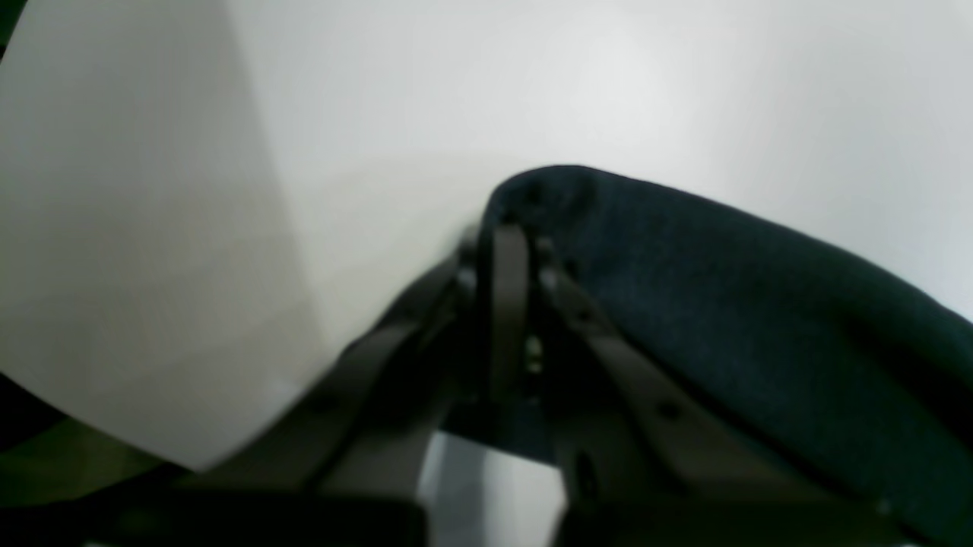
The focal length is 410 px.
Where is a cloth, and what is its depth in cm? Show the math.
Location: (809, 343)
Edges: (713, 403), (807, 236)
Size in pixels = sqrt((807 - 713)^2 + (403 - 236)^2) = 192 px
True size ≈ 5.7 cm
Depth = focal length * true size / size in pixels = 410 * 5.7 / 192 = 12.2 cm
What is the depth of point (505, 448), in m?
0.12
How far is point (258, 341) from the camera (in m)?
0.12
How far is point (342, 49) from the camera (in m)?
0.12
